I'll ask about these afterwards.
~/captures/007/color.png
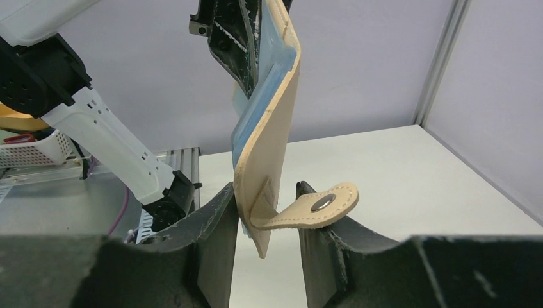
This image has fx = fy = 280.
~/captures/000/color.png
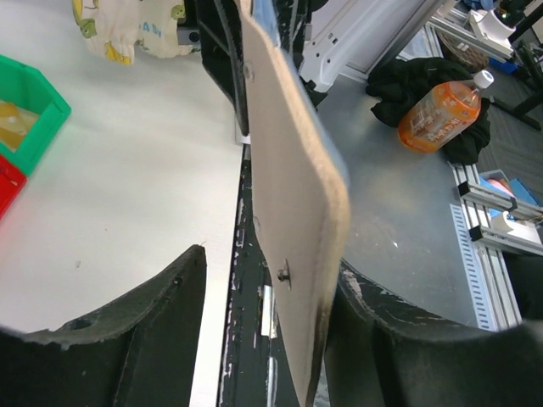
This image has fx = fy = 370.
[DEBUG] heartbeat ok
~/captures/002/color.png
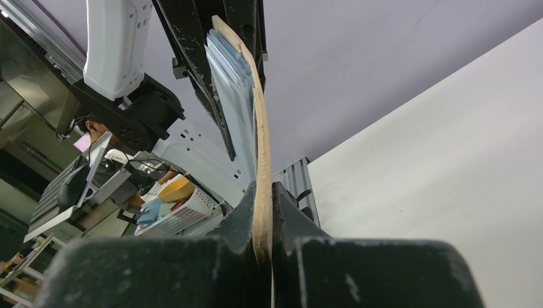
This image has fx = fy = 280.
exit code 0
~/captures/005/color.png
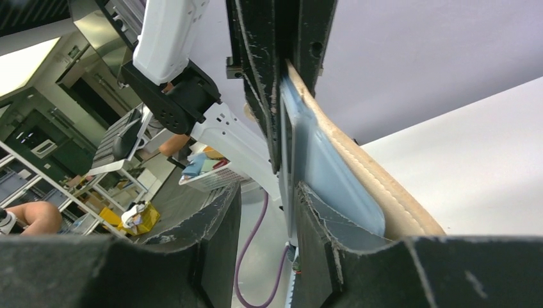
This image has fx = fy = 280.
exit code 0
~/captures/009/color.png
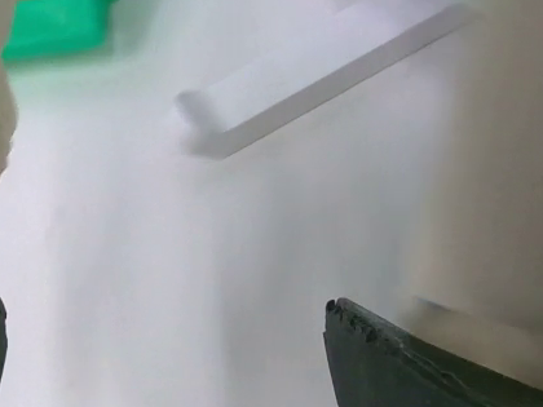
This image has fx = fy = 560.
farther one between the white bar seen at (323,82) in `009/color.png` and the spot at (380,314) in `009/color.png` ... The white bar seen at (323,82) in `009/color.png`.
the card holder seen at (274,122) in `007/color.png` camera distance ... 11.5cm.
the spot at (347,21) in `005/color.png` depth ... 58.3cm.
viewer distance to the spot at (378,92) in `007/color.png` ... 83.3cm.
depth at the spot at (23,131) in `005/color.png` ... 425.1cm.
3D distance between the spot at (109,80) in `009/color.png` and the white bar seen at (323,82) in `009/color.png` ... 12.1cm.
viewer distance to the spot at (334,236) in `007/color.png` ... 7.7cm.
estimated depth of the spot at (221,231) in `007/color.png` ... 9.3cm.
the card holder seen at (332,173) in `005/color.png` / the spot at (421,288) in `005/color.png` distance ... 8.1cm.
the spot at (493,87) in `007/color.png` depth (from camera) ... 66.2cm.
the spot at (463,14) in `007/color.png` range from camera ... 70.6cm.
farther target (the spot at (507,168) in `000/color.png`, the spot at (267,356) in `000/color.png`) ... The spot at (507,168) in `000/color.png`.
